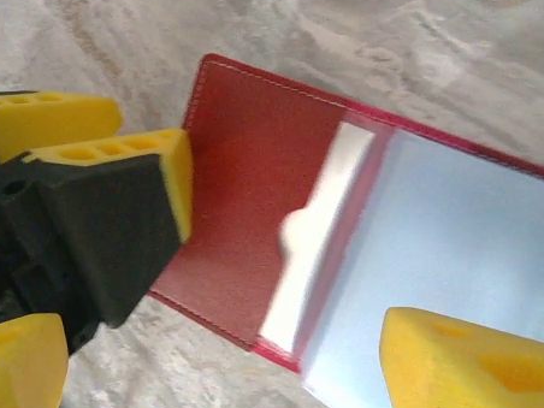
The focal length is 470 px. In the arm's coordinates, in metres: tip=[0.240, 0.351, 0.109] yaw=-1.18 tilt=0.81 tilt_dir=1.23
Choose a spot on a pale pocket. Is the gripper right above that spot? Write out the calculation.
Pale pocket: at (456, 264)
Spot straight below the gripper: (382, 266)
Gap right in the image ≈ 0.025 m
Gap up in the image ≈ 0.003 m
Image right, in the arm's axes = (cos(yaw), sin(yaw)) = (cos(-1.18), sin(-1.18)) = (0.381, -0.925)
Image up, in the arm's axes = (-sin(yaw), cos(yaw)) = (0.925, 0.381)
Move = gap right × image right + gap up × image up = 0.025 × (0.381, -0.925) + 0.003 × (0.925, 0.381) = (0.012, -0.022) m
Target = tip + move = (0.240, 0.351) + (0.012, -0.022) = (0.252, 0.329) m
Length of the move = √(0.012² + (-0.022)²) = 0.025 m
Lined up (within 0.02 m)? 0.025 ≥ 0.02, so no
